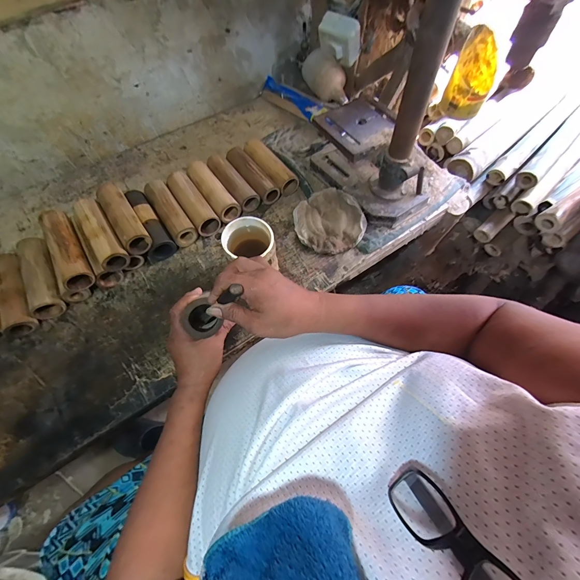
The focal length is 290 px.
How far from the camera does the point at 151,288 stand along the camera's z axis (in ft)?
2.06

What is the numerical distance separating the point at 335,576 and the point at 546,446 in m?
0.15

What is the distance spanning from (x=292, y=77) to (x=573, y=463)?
1.05 m

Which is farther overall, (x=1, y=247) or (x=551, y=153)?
(x=551, y=153)

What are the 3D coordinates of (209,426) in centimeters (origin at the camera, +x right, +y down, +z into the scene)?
(-10.3, 17.4, 37.3)

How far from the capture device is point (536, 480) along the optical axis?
17.4cm

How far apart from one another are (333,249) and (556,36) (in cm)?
178.4

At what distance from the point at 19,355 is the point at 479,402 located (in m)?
0.76

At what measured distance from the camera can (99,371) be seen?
0.55m

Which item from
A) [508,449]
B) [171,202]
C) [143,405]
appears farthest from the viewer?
[171,202]

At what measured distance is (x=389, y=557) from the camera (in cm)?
18.2

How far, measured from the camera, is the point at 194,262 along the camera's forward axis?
2.130ft

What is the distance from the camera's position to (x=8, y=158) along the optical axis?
0.71 metres

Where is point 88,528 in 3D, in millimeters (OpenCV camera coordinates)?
(-311, 367, 451)

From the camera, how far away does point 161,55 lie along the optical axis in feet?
2.39

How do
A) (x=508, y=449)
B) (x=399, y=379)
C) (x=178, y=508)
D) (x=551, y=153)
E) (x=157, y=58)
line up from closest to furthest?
(x=508, y=449) → (x=399, y=379) → (x=178, y=508) → (x=157, y=58) → (x=551, y=153)

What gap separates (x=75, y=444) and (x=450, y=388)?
0.59 m

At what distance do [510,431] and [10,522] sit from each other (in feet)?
4.38

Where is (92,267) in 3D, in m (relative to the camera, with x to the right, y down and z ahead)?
(-0.394, -0.045, 0.584)

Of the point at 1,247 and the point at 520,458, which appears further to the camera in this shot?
the point at 1,247

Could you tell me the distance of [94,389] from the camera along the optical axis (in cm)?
53.8

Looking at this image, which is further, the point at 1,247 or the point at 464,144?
the point at 464,144

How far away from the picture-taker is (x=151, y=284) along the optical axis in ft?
2.07
